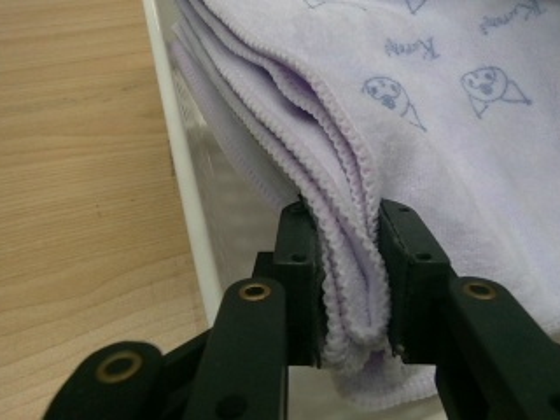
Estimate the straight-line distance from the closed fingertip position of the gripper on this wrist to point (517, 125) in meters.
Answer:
0.106

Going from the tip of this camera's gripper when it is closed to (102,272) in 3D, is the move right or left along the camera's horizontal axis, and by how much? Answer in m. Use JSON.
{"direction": "left", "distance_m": 0.109}

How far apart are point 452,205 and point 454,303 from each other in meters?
0.059

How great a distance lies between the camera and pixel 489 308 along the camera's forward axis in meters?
0.062

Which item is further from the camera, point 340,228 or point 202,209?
point 202,209

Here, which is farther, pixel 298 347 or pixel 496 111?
pixel 496 111

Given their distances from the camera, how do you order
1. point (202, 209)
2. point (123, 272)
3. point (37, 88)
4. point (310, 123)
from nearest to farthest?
1. point (310, 123)
2. point (202, 209)
3. point (123, 272)
4. point (37, 88)

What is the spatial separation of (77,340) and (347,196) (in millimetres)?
159

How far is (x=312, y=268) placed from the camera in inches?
2.96

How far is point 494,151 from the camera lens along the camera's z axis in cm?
15.1

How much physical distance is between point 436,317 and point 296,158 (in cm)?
4.8

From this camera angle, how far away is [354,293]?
0.087m

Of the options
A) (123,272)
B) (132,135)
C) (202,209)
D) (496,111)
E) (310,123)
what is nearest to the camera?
(310,123)

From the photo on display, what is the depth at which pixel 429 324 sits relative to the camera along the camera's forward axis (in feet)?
0.251

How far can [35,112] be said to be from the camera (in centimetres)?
25.9

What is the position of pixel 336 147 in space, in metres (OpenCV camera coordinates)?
(0.015, -0.016, 0.095)

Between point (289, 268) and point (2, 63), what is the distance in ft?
1.018

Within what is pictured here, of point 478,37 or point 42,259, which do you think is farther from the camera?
point 42,259

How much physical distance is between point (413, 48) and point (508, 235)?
0.086 metres

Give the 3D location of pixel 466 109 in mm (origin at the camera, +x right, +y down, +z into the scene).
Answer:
(79, -43, 156)

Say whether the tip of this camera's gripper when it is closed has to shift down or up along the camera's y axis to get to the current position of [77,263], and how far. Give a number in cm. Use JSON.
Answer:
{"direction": "down", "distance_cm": 2.0}

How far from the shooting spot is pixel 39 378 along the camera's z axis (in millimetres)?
177

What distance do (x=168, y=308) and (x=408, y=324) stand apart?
14.3 cm

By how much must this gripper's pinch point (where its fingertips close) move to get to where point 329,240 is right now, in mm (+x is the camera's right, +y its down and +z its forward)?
(-6, 0, -23)

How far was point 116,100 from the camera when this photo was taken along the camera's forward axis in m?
0.265

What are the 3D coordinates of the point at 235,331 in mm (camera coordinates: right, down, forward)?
(-7, 19, 61)

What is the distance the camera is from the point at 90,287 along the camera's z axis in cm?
19.8
